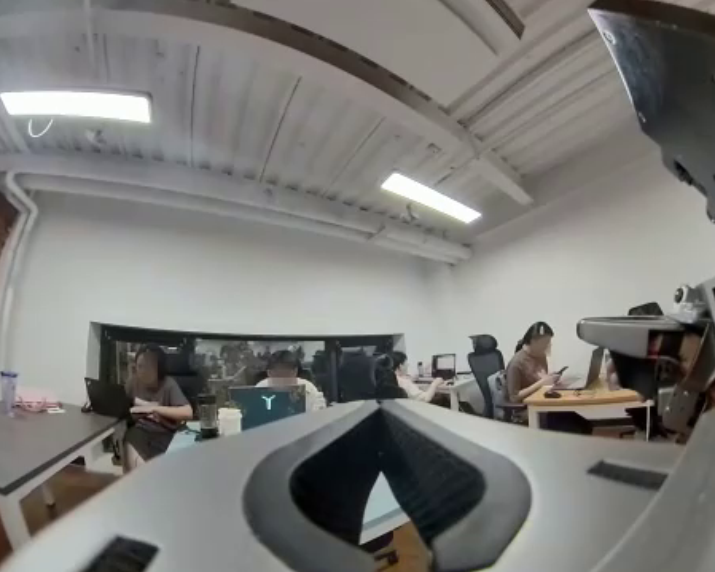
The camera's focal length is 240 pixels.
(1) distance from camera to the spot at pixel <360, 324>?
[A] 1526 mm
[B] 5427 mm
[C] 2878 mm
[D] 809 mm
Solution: [C]
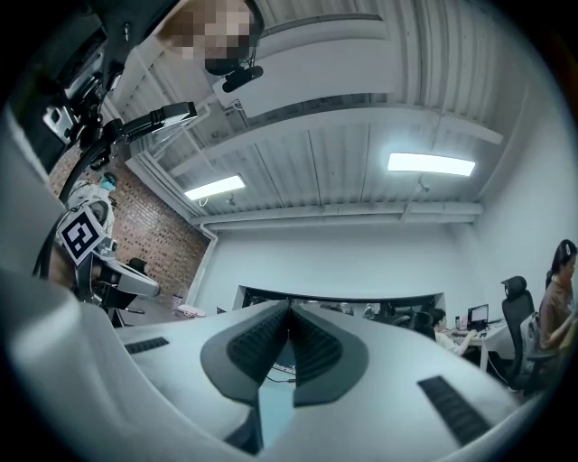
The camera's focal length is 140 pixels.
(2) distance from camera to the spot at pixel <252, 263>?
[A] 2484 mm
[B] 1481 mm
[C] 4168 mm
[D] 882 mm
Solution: [A]
